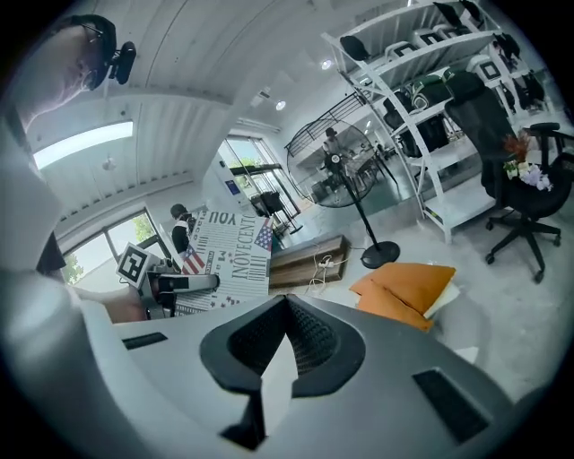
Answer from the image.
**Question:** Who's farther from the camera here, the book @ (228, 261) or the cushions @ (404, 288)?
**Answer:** the cushions

